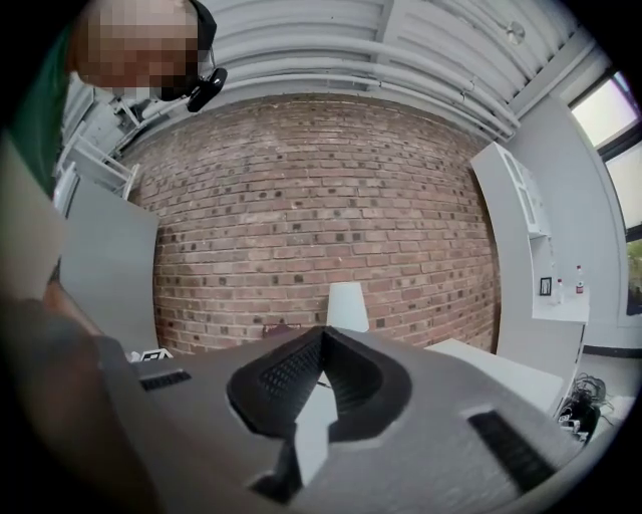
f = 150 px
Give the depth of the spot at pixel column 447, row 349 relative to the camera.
0.560 m
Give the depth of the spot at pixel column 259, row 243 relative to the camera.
0.659 m
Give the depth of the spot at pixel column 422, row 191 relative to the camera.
0.749 m
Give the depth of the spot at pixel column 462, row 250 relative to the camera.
0.710 m
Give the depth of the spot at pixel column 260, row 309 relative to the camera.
0.615 m
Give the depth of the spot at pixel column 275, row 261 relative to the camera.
0.651 m
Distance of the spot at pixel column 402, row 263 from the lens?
0.679 m
